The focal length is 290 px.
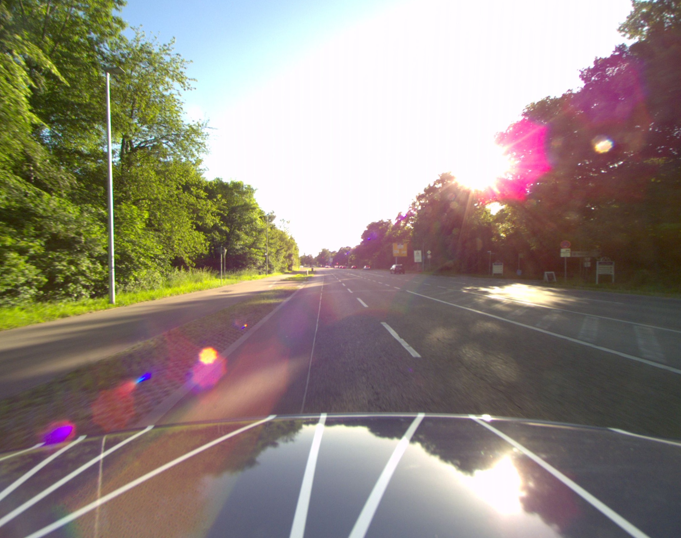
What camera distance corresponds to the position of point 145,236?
14.1m

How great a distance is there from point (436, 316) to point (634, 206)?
57.2ft

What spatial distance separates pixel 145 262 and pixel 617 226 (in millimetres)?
28663

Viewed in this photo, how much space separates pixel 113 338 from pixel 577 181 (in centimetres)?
2827

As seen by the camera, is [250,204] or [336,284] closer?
[336,284]

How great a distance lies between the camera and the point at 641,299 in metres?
13.3

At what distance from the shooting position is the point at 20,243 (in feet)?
27.8

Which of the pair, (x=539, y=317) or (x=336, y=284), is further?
(x=336, y=284)

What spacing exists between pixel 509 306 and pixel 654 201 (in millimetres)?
14463

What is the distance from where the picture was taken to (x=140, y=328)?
7.54 metres

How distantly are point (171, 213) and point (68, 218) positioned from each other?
454 inches

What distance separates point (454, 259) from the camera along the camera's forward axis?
54.3 m

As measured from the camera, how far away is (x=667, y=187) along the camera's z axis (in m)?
17.7

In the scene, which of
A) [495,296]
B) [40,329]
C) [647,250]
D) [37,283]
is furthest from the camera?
[647,250]

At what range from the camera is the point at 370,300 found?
13.8 metres

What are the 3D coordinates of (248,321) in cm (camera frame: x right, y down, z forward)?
(-282, 161, 867)

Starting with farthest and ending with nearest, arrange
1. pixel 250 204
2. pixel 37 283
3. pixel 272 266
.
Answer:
pixel 272 266 → pixel 250 204 → pixel 37 283

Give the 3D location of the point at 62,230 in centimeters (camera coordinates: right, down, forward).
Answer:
(-1070, -148, 1049)

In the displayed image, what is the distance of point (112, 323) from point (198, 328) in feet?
9.78

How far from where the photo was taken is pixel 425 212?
55.7m

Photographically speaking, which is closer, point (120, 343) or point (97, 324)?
point (120, 343)

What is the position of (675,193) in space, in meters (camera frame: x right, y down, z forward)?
(17.60, -3.97, 16.27)

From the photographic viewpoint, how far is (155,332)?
708 centimetres
